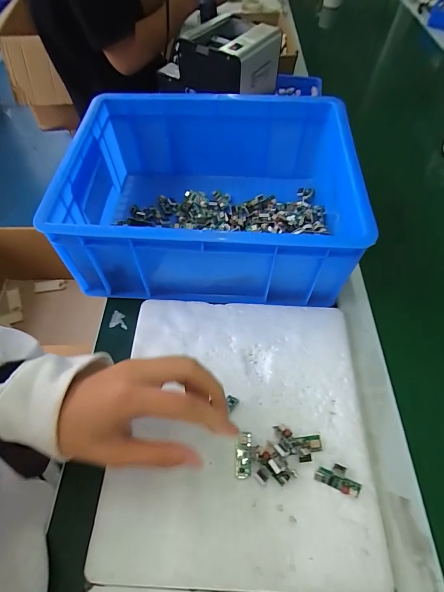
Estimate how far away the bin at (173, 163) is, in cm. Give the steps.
Edge pixels: (34, 216), (376, 227)
Physical size ≈ 44.8 cm
Apparent size = √((376 - 34)² + (227 - 216)²) = 342 px
Focal length ≈ 330 px
Distance from the camera = focal length · physical size / apparent size = 330 · 44.8 / 342 = 43.2 cm
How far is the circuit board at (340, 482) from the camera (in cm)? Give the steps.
Edge pixels: (318, 468), (361, 489)
Physical size ≈ 4.4 cm
Apparent size = √((361 - 318)² + (489 - 468)²) = 48 px
Distance from the camera = focal length · physical size / apparent size = 330 · 4.4 / 48 = 30.3 cm
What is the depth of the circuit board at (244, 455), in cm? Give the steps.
Edge pixels: (244, 432), (243, 479)
Physical size ≈ 4.5 cm
Apparent size = √((244 - 243)² + (479 - 432)²) = 47 px
Distance from the camera = focal length · physical size / apparent size = 330 · 4.5 / 47 = 31.6 cm
